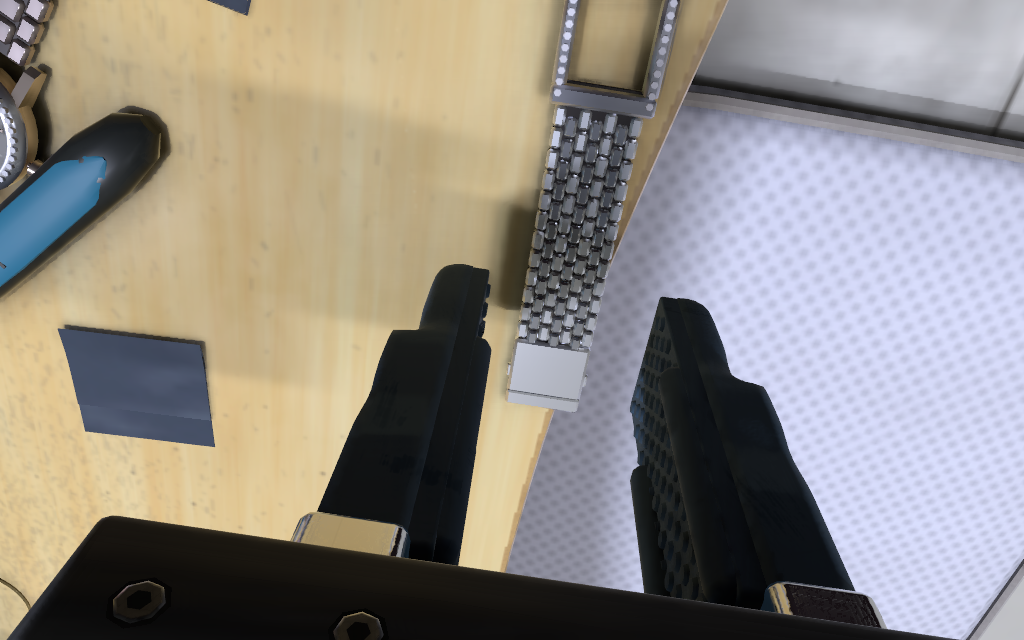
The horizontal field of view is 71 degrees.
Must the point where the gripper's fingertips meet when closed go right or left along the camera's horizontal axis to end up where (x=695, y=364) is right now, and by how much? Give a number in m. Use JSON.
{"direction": "right", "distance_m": 0.021}

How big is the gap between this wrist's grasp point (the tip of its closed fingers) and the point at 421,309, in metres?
0.043

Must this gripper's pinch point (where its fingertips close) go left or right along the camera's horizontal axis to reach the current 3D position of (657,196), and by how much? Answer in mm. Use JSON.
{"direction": "right", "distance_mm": 68}

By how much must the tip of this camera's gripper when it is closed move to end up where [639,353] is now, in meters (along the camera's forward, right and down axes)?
(0.282, 0.066, 0.016)

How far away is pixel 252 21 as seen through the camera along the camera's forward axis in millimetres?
149

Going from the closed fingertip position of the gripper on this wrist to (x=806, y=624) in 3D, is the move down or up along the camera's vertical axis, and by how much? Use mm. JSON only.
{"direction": "down", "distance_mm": 24}

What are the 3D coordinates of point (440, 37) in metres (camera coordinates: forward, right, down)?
(0.149, -0.015, -0.058)

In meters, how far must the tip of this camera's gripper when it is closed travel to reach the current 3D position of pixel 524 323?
0.025

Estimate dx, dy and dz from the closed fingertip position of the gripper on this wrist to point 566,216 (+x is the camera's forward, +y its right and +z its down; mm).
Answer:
(10, 1, -28)

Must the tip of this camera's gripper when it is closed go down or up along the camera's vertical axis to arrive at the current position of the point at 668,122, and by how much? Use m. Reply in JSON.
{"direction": "up", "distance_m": 0.046}

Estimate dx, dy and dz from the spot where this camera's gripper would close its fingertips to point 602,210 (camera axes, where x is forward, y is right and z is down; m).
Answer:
(0.009, 0.009, -0.029)

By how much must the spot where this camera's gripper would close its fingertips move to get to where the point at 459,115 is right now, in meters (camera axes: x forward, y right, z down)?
(0.003, -0.022, -0.048)

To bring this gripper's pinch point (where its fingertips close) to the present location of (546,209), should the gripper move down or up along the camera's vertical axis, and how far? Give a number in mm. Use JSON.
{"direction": "up", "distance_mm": 29}

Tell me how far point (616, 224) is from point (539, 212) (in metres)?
0.018

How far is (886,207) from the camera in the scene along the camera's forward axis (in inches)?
15.26

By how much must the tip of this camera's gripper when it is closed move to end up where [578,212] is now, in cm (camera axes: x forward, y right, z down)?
(0.9, 0.4, -2.8)

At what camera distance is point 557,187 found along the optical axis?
15.9cm

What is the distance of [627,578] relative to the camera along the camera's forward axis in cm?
52.7
